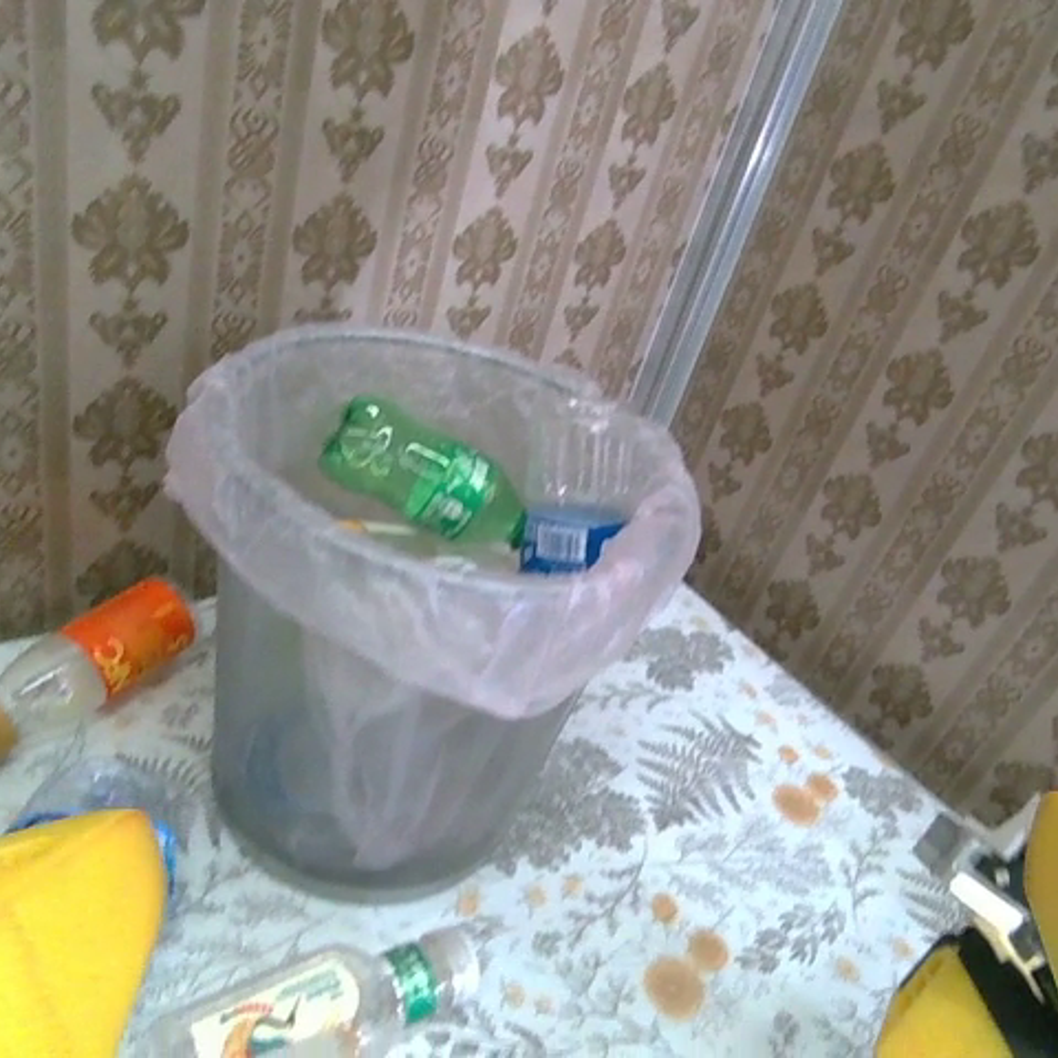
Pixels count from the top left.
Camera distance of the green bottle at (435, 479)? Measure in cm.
roughly 54 centimetres
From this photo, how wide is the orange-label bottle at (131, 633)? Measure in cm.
roughly 7 centimetres
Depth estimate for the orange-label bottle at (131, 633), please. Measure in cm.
roughly 58 centimetres
